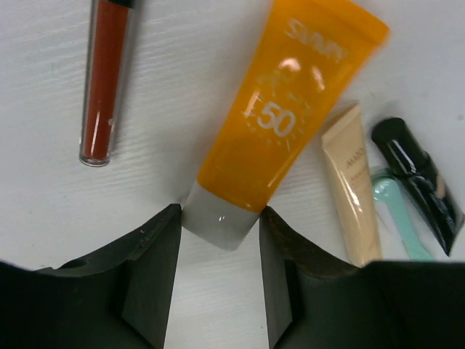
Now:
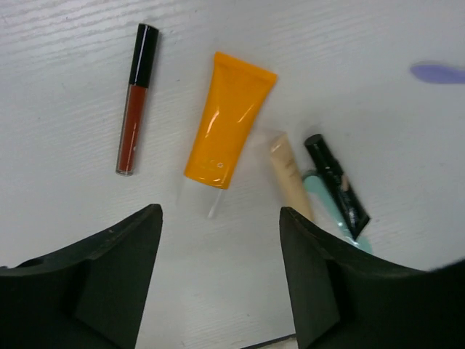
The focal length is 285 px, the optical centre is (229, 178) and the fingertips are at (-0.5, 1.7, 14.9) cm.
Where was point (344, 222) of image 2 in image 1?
[434, 236]
